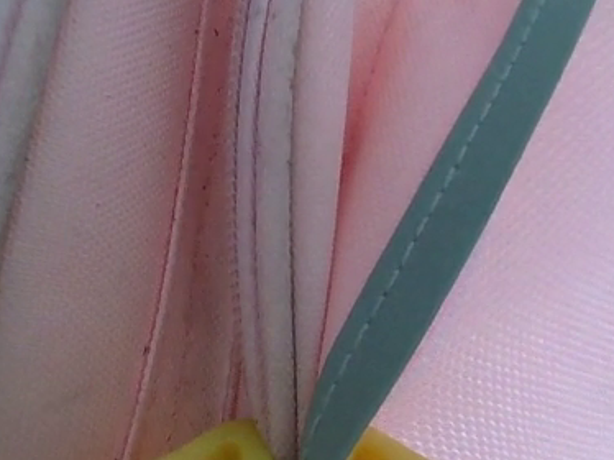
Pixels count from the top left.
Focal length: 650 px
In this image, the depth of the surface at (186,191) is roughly 94 millimeters.
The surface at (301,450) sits 75 millimeters from the camera.
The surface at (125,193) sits 89 millimeters from the camera.
